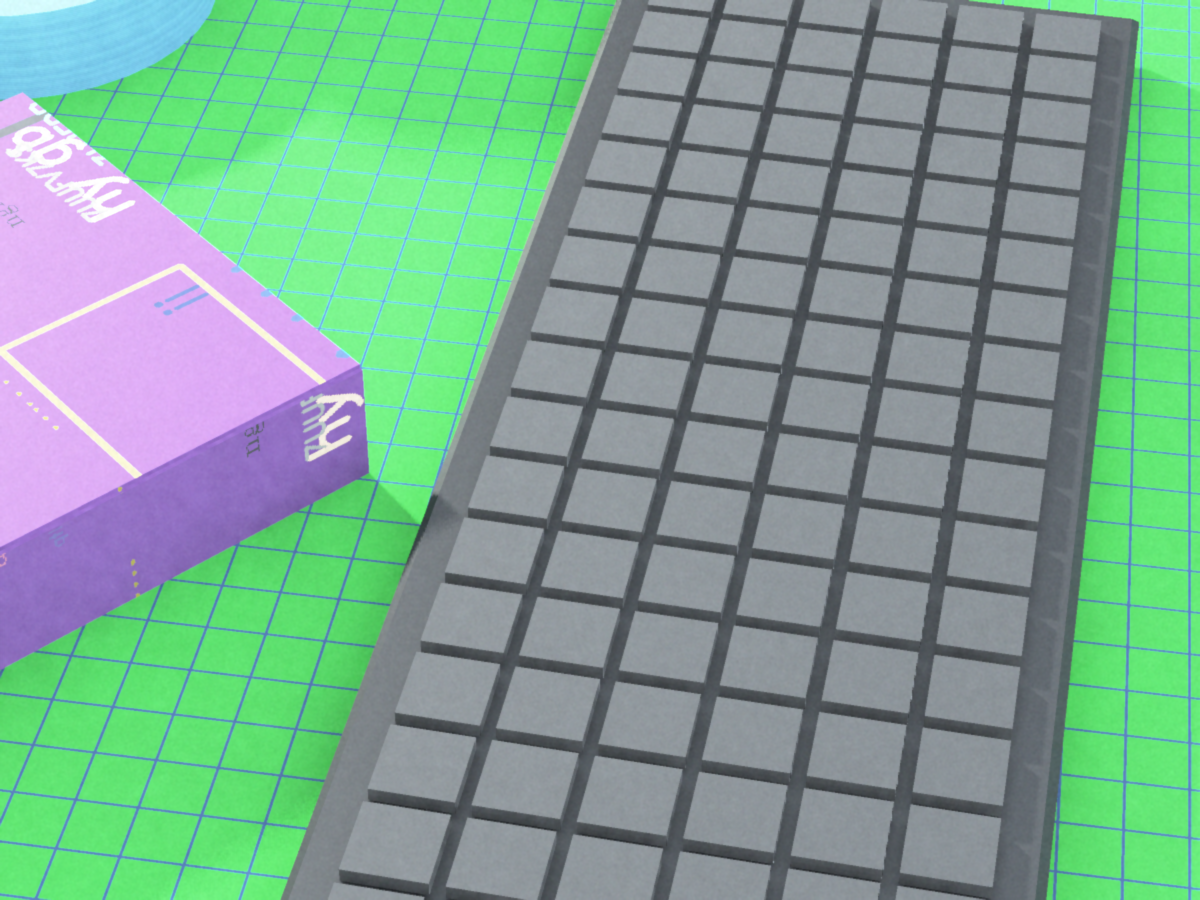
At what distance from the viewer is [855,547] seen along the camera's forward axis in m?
0.543

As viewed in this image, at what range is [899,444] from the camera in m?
0.568

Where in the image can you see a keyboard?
[763, 479]

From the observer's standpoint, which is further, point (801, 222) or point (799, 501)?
point (801, 222)

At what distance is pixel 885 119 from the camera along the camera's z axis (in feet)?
2.145

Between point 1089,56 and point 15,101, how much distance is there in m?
0.256

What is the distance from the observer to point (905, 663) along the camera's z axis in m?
0.519

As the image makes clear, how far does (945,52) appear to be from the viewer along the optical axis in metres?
0.681

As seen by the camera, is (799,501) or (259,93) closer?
(799,501)

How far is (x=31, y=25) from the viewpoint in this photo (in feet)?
2.217

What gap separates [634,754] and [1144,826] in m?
0.095

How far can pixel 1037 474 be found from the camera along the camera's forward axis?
1.834 ft

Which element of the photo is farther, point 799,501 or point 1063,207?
point 1063,207

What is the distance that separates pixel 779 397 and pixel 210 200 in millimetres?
157

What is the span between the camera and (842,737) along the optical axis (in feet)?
1.655

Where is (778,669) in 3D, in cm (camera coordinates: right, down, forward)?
(3.3, 4.1, 51.7)

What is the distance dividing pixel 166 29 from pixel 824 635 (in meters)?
0.268

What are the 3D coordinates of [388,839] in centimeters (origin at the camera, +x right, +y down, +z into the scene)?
(-3.7, 6.8, 48.6)
